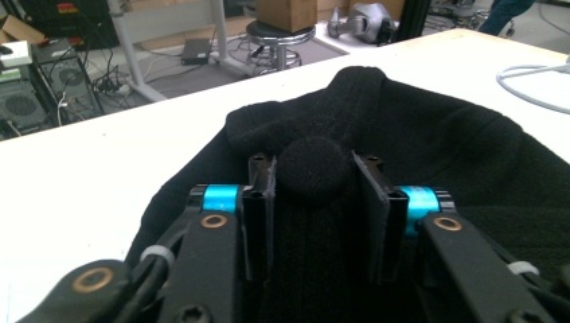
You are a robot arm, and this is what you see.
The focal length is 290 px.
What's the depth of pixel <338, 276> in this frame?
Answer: The depth is 9 cm.
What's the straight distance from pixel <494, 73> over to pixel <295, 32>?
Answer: I'd say 95 cm.
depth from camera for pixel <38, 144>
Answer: Looks like 27 cm.
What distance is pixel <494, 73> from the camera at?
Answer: Close to 40 cm.
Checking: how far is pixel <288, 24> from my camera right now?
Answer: Pixel <288, 24> sits about 120 cm away.
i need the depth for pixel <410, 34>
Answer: The depth is 134 cm.
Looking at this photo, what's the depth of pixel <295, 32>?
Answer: The depth is 122 cm.
